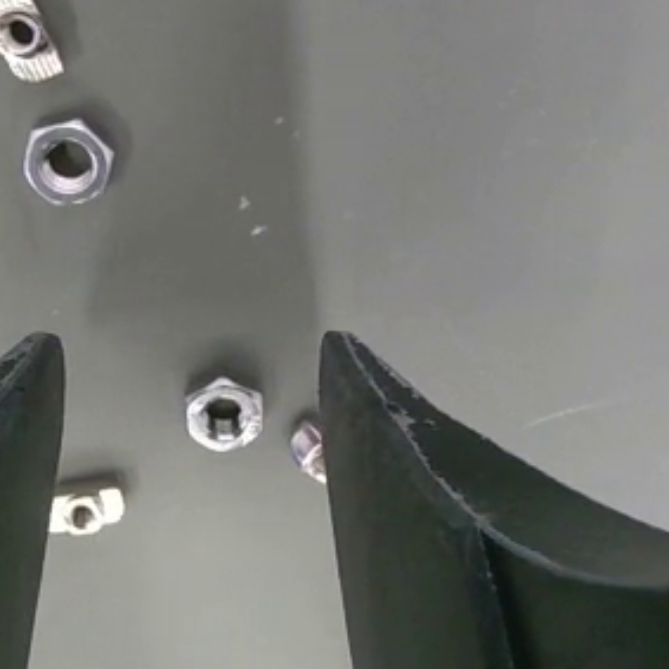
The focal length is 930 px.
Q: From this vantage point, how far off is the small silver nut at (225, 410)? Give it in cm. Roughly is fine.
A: roughly 17 centimeters
